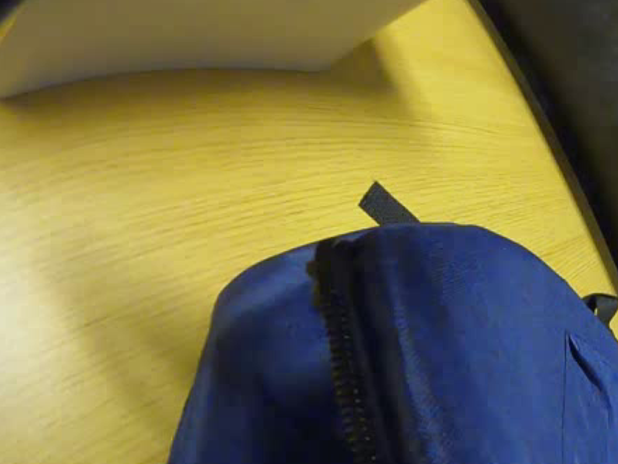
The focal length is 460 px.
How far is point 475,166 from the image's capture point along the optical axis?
0.314m

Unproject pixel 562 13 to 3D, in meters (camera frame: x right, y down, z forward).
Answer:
(0.236, -0.311, 0.418)

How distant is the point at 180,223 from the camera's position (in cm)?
17.0

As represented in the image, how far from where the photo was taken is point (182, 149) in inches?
7.28

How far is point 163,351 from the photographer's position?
0.144 metres

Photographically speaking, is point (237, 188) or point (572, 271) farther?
point (572, 271)

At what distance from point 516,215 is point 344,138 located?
6.52 inches

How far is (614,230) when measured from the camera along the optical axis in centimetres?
40.9

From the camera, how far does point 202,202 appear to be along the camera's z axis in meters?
0.179

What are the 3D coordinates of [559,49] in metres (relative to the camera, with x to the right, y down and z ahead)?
(0.243, -0.256, 0.429)

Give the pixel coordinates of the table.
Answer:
(55, 297)

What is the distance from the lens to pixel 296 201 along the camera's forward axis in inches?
8.07

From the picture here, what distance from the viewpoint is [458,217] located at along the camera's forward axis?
0.888 ft

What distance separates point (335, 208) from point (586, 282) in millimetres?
277

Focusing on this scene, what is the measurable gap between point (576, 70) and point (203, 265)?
45.1cm

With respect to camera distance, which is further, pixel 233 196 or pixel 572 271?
pixel 572 271

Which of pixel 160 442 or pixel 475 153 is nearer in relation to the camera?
pixel 160 442

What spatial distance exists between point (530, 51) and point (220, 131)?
0.433 m

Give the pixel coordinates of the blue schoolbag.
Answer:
(464, 396)
